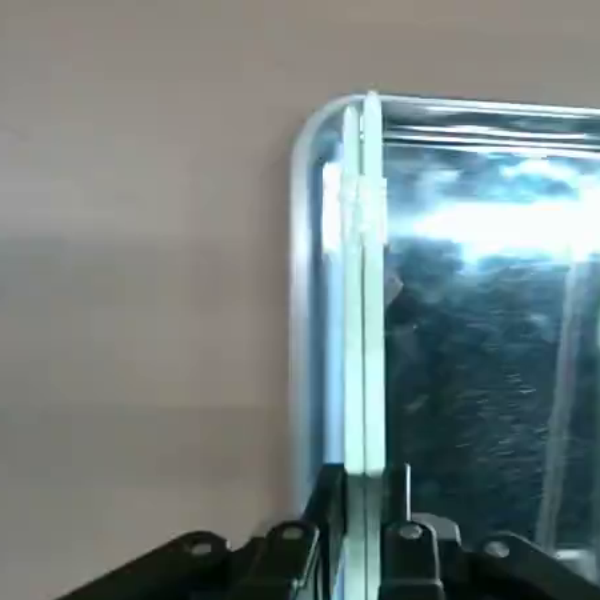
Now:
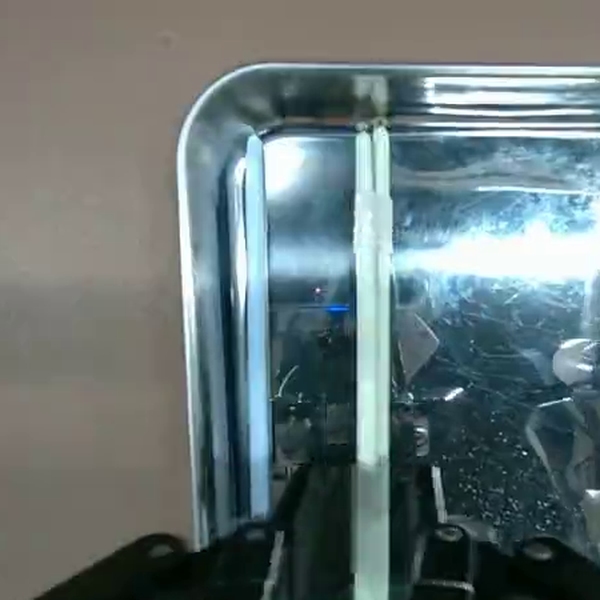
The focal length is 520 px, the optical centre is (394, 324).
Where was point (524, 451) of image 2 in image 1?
[524, 392]
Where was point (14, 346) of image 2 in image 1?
[142, 295]
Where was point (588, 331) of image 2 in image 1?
[578, 304]
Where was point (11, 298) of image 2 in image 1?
[141, 258]
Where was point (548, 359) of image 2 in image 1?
[547, 324]
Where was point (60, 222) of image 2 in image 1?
[181, 201]
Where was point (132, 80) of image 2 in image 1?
[241, 92]
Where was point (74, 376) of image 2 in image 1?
[187, 321]
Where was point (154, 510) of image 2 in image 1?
[244, 424]
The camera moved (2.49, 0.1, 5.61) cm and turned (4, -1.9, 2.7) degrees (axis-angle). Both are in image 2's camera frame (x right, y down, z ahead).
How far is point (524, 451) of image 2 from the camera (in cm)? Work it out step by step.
Match in image 1: (524, 392)
Lens distortion: small
Without the rotation = (524, 392) rotated by (-4, 1.9, -2.7) degrees = (548, 423)
Shift in y = 423 - 451 = -28 px
Pixels from centre = 423 - 324 = 99 px
Depth = (focal length * move down - pixels from centre * move ahead) / shift = (520 * 0.1 - 99 * 5.61) / (-28) = (52 - 555.39) / (-28) = -503.39 / (-28) = 18.0 cm
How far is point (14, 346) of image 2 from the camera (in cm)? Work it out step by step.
Match in image 1: (142, 295)
Lens distortion: small
Without the rotation = (142, 295) rotated by (-4, 1.9, -2.7) degrees = (163, 343)
Shift in x = 163 - 14 = 149 px
Pixels from centre = 163 - 394 = -231 px
Depth = (focal length * move right - pixels from centre * move ahead) / shift = (520 * 2.49 - (-231) * 5.61) / 149 = (1294.8 - (-1295.91)) / 149 = 2590.71 / 149 = 17.4 cm
